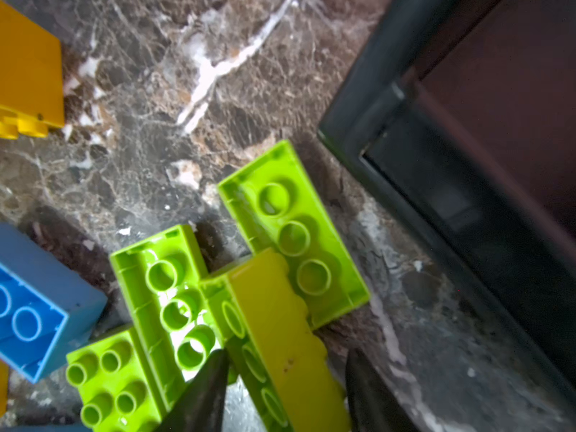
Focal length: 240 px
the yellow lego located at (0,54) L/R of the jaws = Left.
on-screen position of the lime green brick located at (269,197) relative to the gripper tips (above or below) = Above.
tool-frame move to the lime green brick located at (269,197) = 0.004 meters left, then 0.055 meters up, then 0.023 meters forward.
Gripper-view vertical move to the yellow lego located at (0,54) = Up.
